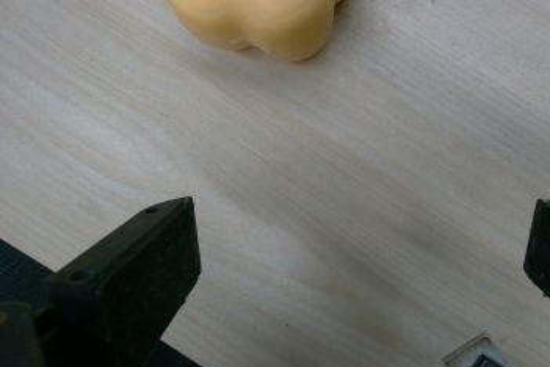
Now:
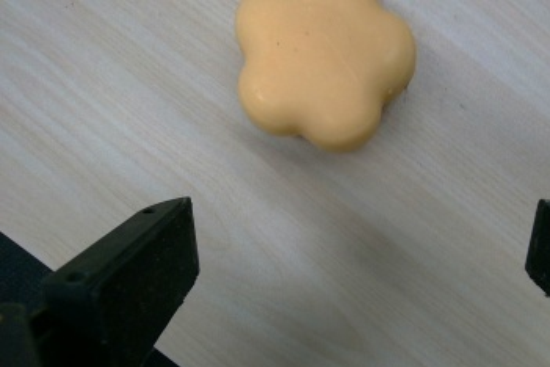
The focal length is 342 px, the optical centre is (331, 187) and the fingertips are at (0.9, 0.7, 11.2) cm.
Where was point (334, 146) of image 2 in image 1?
[280, 37]
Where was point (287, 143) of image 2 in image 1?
[240, 64]
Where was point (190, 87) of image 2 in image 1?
[126, 13]
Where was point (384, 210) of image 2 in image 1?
[356, 129]
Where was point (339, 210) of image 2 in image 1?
[306, 135]
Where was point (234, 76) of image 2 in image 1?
out of view
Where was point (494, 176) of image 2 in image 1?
[478, 77]
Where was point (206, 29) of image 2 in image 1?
out of view
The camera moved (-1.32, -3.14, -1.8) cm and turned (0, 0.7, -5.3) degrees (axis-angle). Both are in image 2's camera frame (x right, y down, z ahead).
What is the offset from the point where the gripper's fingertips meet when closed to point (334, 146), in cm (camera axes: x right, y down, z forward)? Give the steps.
In image 1: (280, 37)
Lens distortion: small
Without the rotation = (280, 37) rotated by (0, -0.7, 5.3) degrees = (290, 32)
Shift in y = 32 − 146 = -114 px
Pixels from centre = 32 − 187 = -155 px
Depth = (focal length × move down − pixels from centre × move ahead) ÷ shift = (342 × (-3.14) − (-155) × (-1.8)) ÷ (-114) = (-1073.88 − 279) ÷ (-114) = -1352.88 ÷ (-114) = 11.9 cm
Right of the camera = (x − centre x) × depth ÷ focal length = (334 − 331) × 11.9 ÷ 342 = 0.1 cm
Down from the camera = (y − centre y) × depth ÷ focal length = (146 − 187) × 11.9 ÷ 342 = -1.4 cm
From the fingertips = (right, down, depth) − fingertips = (0.1, -1.4, 11.9) − (0.9, 0.7, 11.2) = (-0.8, -2.1, 0.7) cm
Would closing now pinch that exact spot? maybe
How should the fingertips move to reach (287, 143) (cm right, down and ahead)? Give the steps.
In image 1: (240, 64)
Lens distortion: small
Without the rotation = (240, 64) rotated by (0, -0.7, 5.3) degrees = (247, 56)
Shift in y = 56 − 143 = -87 px
Pixels from centre = 56 − 187 = -131 px
Depth = (focal length × move down − pixels from centre × move ahead) ÷ shift = (342 × (-3.14) − (-131) × (-1.8)) ÷ (-87) = (-1073.88 − 235.8) ÷ (-87) = -1309.68 ÷ (-87) = 15.1 cm
Right of the camera = (x − centre x) × depth ÷ focal length = (287 − 331) × 15.1 ÷ 342 = -1.9 cm
Down from the camera = (y − centre y) × depth ÷ focal length = (143 − 187) × 15.1 ÷ 342 = -1.9 cm
From the fingertips = (right, down, depth) − fingertips = (-1.9, -1.9, 15.1) − (0.9, 0.7, 11.2) = (-2.8, -2.6, 3.9) cm
Would closing now pinch that exact spot? no
